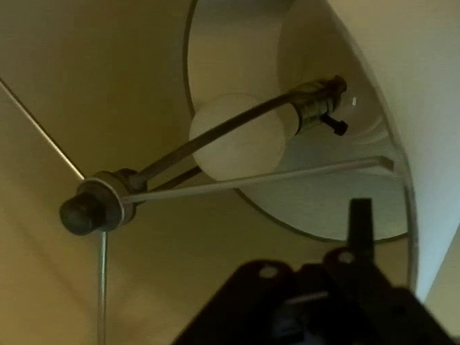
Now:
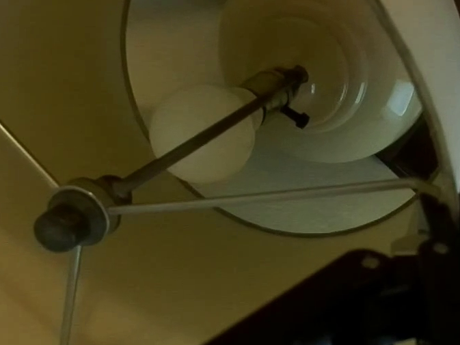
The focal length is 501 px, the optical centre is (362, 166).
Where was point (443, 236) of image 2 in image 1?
on the gripper
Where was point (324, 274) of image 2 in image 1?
on the gripper
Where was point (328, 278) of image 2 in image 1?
on the gripper
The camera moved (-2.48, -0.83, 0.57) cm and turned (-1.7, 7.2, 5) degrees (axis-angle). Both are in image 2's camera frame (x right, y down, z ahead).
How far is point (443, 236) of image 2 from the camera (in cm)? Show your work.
Match in image 1: it moves with the camera, so can't triangulate
Depth by eye ≈ 13.6 cm
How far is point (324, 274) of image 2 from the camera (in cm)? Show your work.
Match in image 1: it moves with the camera, so can't triangulate
Depth by eye ≈ 11.6 cm
